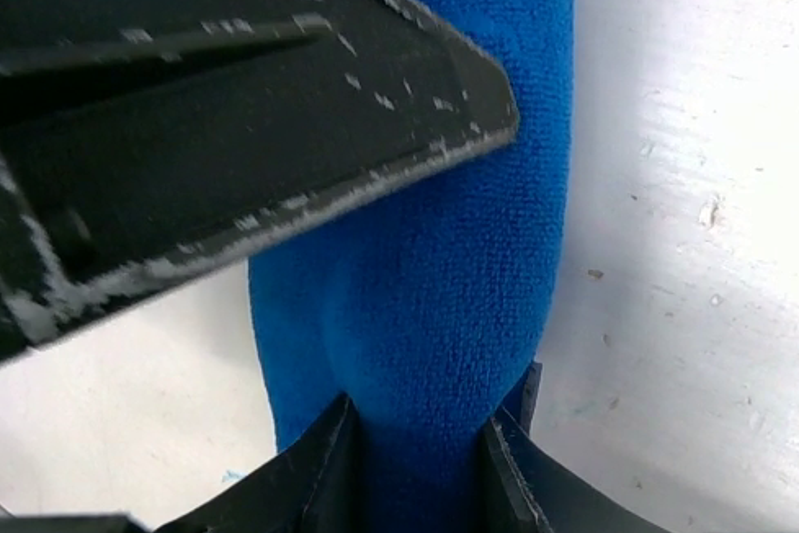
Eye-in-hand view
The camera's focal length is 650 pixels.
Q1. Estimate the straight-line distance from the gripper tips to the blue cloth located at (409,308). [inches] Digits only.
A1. 1.7

